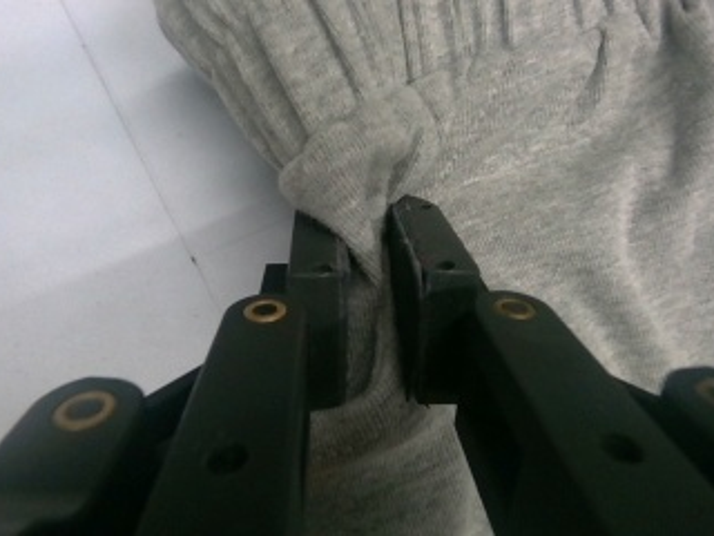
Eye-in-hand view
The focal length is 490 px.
Depth to the spot at (114, 99), please.
Approximately 10.2 cm.

What distance separates the spot at (59, 121) from the camera?
9.9 cm or so.

Please report the distance between the lens and the spot at (503, 219).
About 10.3 cm from the camera.

Work out how far the spot at (264, 170) is from the spot at (630, 72).
About 9.0 cm, straight-line.

For this image, determine the depth of the spot at (21, 293).
The spot at (21, 293) sits about 9.4 cm away.

At what distance from the camera does the spot at (264, 170) appear?
About 10.7 cm.

Please give distance of the spot at (114, 99) from the spot at (21, 293).
Estimated: 4.5 cm.

depth from camera for the spot at (590, 269)
10.5 cm.

